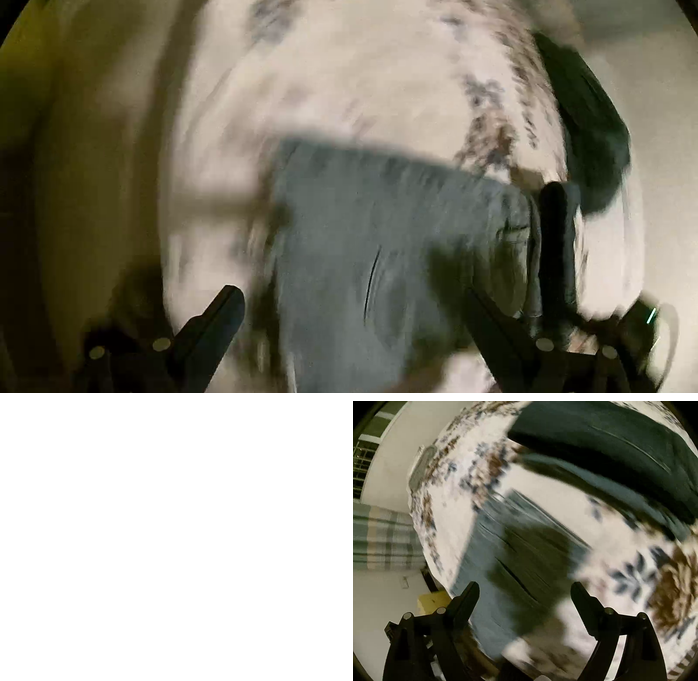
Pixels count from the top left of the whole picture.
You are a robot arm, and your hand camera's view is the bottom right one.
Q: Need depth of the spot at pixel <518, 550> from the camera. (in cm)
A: 24.5 centimeters.
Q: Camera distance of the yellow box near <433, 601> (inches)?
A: 31.7 inches.
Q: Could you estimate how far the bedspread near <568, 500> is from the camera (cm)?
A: 19.8 centimeters.
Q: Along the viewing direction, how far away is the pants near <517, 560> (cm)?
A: 24.6 centimeters.
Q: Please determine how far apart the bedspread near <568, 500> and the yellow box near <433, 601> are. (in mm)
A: 1115 millimeters.
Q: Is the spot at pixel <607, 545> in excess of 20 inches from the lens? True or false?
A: False.
